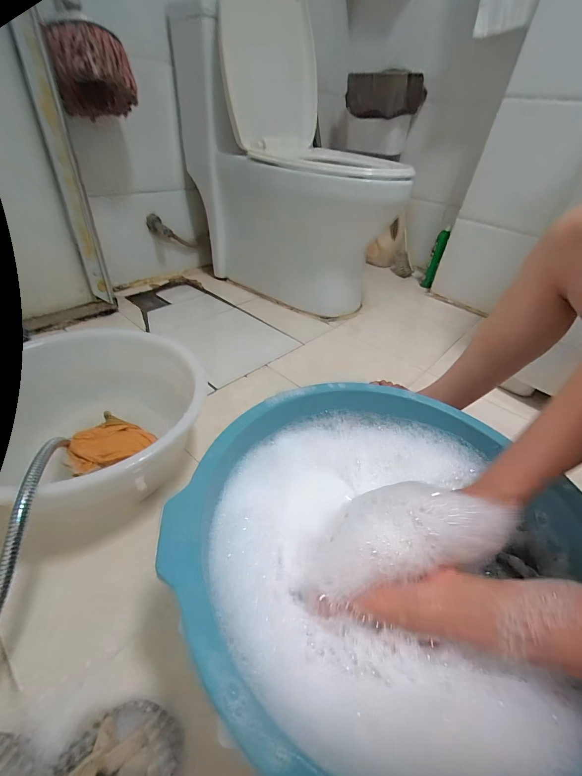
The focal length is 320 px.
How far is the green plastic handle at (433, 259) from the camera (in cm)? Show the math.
Endpoints: (446, 229), (424, 288)
Actual size ~ 24.0 cm
Size in the image = sqrt((446 - 424)**2 + (288 - 229)**2) = 63 px
Depth = focal length * actual size / size in the image = 320 * 24.0 / 63 = 121.9 cm
